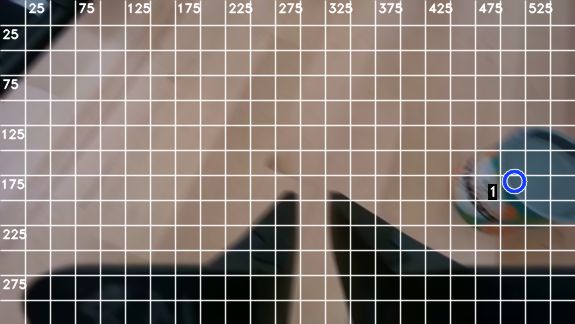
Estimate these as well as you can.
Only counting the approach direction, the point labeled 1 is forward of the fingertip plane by 75 mm.
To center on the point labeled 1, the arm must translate right.
